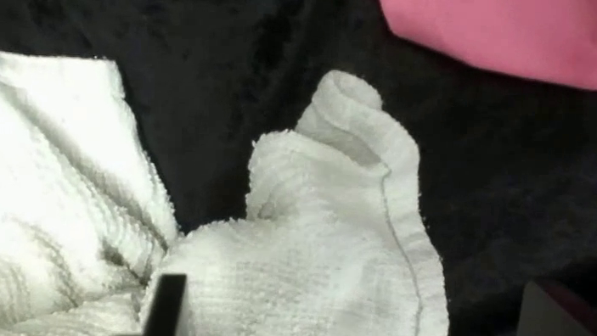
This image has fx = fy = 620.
<question>How long would a straight line from the spot at column 551, row 268 to the spot at column 577, row 174 be (metres)?</question>
<answer>0.039 metres</answer>
<question>What is the distance between the spot at column 288, row 40 and the spot at column 471, row 320, measured point to point (metres)?</question>
<answer>0.137 metres</answer>
<question>So how far away from us is the spot at column 551, row 268 in this picture (metres)?</question>
<answer>0.253 metres</answer>
<question>How far apart are the spot at column 228, row 4 and the spot at column 523, row 49 in real space, point to point (metres)?</question>
<answer>0.104 metres</answer>
